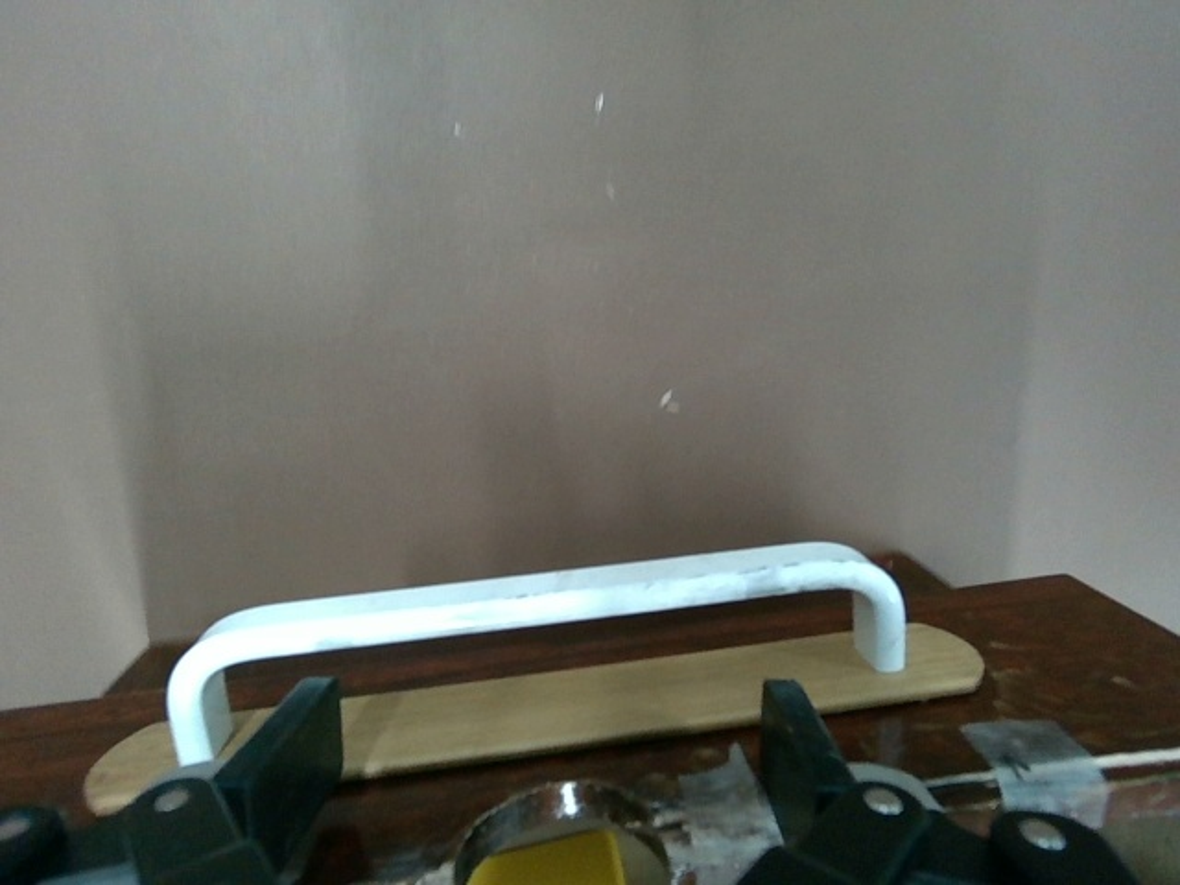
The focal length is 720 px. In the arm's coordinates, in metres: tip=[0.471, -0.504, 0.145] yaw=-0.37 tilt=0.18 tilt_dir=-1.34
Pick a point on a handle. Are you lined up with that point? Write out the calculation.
Handle: pixel (535, 600)
Spot straight below the gripper: (550, 715)
Gap right in the image ≈ -0.003 m
Gap up in the image ≈ 0.029 m
Image right, in the arm's axes = (cos(yaw), sin(yaw)) = (cos(-0.37), sin(-0.37)) = (0.932, -0.362)
Image up, in the arm's axes = (-sin(yaw), cos(yaw)) = (0.362, 0.932)
Move = gap right · image right + gap up · image up = -0.003 · (0.932, -0.362) + 0.029 · (0.362, 0.932) = (0.008, 0.028) m
Target = tip + move = (0.471, -0.504) + (0.008, 0.028) = (0.479, -0.476) m
Length of the move = √(0.008² + 0.028²) = 0.029 m
Lined up (within 0.02 m)? 0.029 ≥ 0.02, so no
